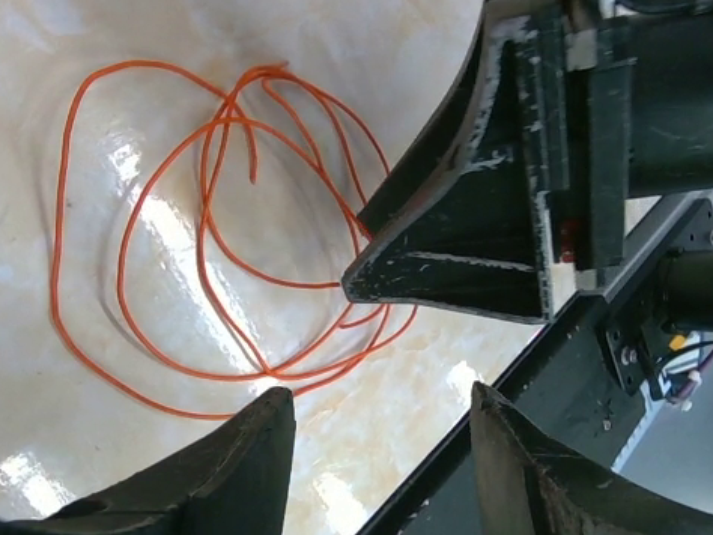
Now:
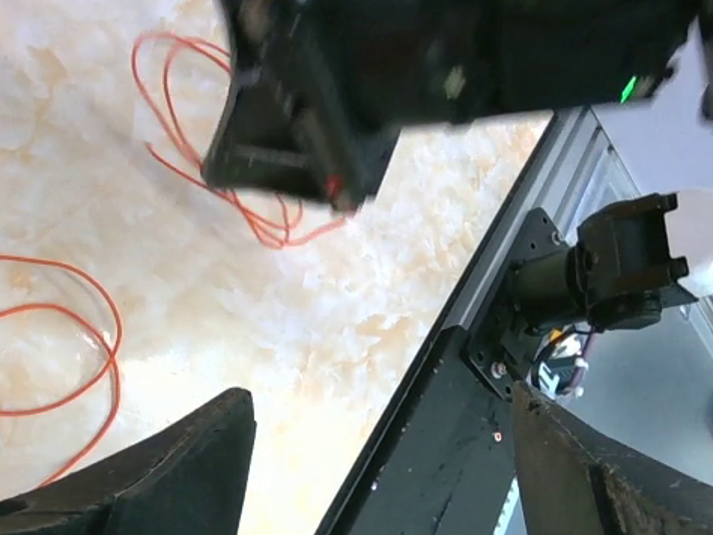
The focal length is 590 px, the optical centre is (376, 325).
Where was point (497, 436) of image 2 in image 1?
[606, 425]
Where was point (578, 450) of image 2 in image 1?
on the gripper
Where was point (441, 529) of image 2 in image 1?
hidden
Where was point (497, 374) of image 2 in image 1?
[625, 361]
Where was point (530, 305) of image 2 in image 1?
[678, 299]
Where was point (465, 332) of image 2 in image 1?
[606, 305]
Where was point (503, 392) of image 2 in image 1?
[624, 381]
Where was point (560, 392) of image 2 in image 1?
[668, 400]
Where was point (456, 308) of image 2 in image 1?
[604, 277]
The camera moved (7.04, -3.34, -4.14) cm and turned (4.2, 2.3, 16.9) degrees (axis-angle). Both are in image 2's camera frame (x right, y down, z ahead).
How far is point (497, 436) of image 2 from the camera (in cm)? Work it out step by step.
Same point in image 1: (606, 425)
Lens distortion: small
Corrected for the turn = (606, 425) rotated by (-4.2, -2.3, -16.9) degrees = (607, 400)
Parallax in x = 607 - 497 = 110 px
Pixels from centre = 607 - 376 = 231 px
Depth = (focal length · move right - pixels from centre · move ahead) / parallax = (590 · 7.04 - 231 · (-4.14)) / 110 = (4153.6 - (-956.34)) / 110 = 5109.94 / 110 = 46.5 cm
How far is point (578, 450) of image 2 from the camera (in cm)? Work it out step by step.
Same point in image 1: it moves with the camera, so can't triangulate
Depth ≈ 9.9 cm
